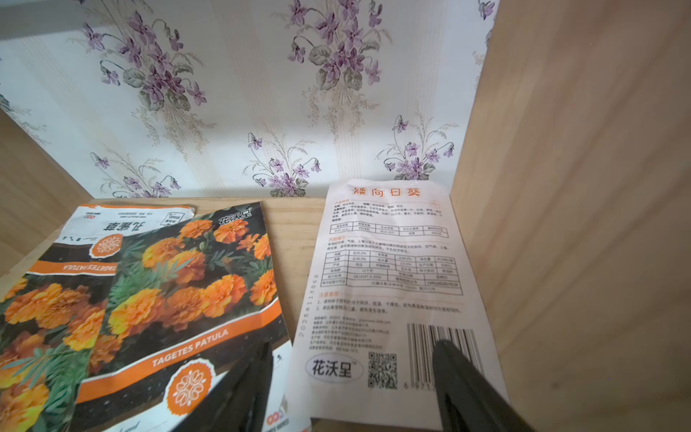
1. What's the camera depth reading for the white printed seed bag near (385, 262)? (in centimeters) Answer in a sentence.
The camera is separated from the white printed seed bag near (385, 262) by 17.4 cm.
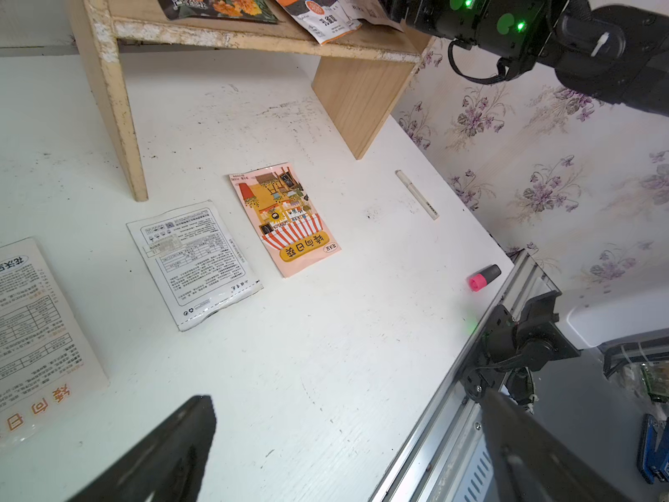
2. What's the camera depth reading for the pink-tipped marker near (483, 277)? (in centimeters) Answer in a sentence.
The camera is separated from the pink-tipped marker near (483, 277) by 56.3 cm.
